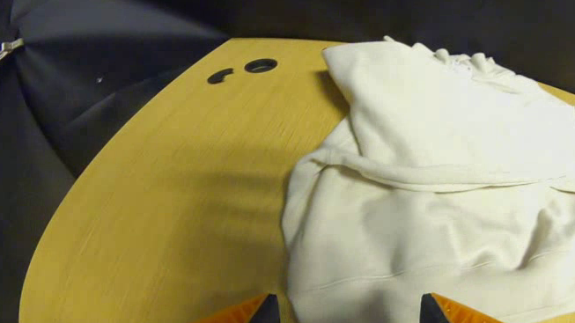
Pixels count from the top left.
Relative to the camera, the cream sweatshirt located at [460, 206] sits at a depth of 206 mm.
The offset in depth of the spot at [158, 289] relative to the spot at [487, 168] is -35 mm.
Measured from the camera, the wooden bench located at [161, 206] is 255 mm away.
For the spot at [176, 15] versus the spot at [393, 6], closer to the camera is the spot at [393, 6].
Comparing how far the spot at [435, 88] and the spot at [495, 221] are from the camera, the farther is the spot at [435, 88].
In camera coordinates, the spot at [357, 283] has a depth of 172 mm.
